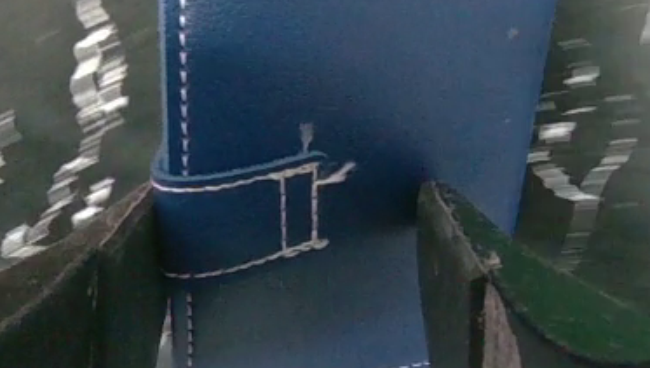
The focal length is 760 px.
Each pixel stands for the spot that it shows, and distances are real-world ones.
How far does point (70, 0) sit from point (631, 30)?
13.0cm

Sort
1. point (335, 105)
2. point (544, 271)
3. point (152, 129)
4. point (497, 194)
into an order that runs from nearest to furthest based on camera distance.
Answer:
point (544, 271) < point (335, 105) < point (497, 194) < point (152, 129)

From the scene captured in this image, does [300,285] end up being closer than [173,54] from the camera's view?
No

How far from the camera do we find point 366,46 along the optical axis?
124 millimetres

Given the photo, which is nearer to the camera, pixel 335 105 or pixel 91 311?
pixel 91 311

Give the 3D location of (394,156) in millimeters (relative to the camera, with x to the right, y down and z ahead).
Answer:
(13, -5, 137)

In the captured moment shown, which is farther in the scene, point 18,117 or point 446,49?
point 18,117

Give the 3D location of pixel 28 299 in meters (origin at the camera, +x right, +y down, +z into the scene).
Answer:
(-0.034, 0.013, 0.088)

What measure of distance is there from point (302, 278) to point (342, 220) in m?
0.013

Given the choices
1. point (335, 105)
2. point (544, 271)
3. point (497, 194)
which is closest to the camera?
point (544, 271)

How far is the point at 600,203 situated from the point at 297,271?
72 millimetres

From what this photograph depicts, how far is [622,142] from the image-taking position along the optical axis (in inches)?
6.22

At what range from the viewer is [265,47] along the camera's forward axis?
0.386 feet

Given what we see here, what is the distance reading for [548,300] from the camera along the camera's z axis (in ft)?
0.287

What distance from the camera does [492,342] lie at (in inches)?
3.60

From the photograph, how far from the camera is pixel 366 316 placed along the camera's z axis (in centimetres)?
15.2

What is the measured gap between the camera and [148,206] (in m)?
0.131

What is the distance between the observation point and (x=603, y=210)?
0.167 meters

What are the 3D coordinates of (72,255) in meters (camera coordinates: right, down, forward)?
(-0.034, 0.010, 0.105)

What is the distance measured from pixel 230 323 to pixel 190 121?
0.137 ft

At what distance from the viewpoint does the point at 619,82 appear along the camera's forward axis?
0.499ft

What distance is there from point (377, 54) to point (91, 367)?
64 millimetres
